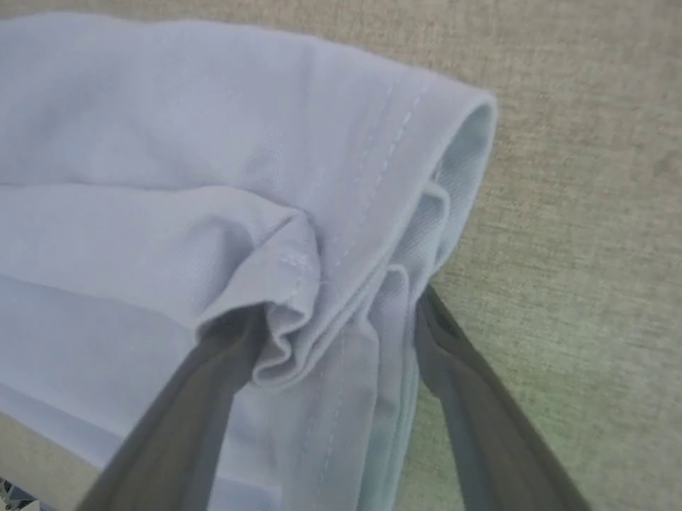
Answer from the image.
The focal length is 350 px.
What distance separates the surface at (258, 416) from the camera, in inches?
Somewhere near 4.2 inches.

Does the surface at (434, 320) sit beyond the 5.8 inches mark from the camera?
no

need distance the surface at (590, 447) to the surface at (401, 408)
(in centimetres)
Around 4.6 centimetres.

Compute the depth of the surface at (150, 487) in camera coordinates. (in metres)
Its depth is about 0.052 metres.

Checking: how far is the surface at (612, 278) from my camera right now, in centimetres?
Looks like 8.1 centimetres.

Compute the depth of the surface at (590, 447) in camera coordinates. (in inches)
Somewhere near 3.4 inches.

